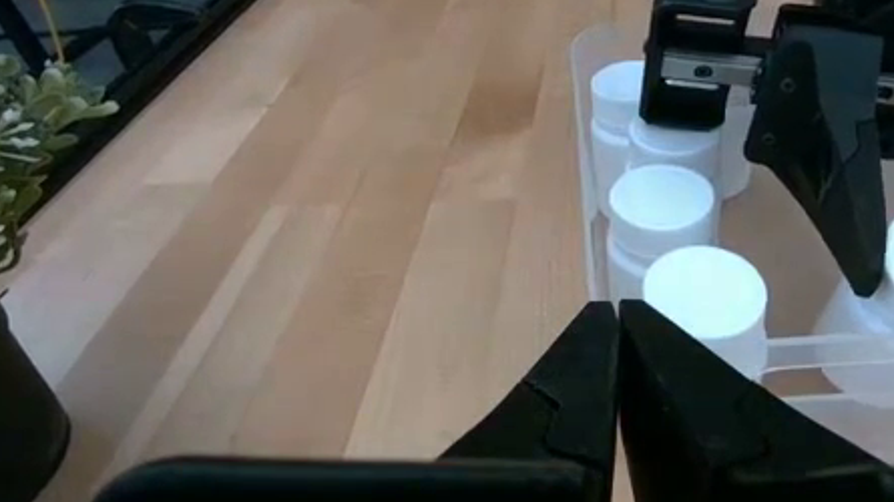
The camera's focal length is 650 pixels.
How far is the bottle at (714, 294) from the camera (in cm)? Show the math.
Physical size: about 3.8 cm
Edges: (663, 256), (766, 333)
Size in pixels = sqrt((766 - 663)^2 + (333 - 256)^2) = 129 px
Distance from the camera = focal length * physical size / size in pixels = 650 * 3.8 / 129 = 19.1 cm
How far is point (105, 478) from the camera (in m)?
0.24
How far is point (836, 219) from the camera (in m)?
0.19
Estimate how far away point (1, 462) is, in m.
0.22
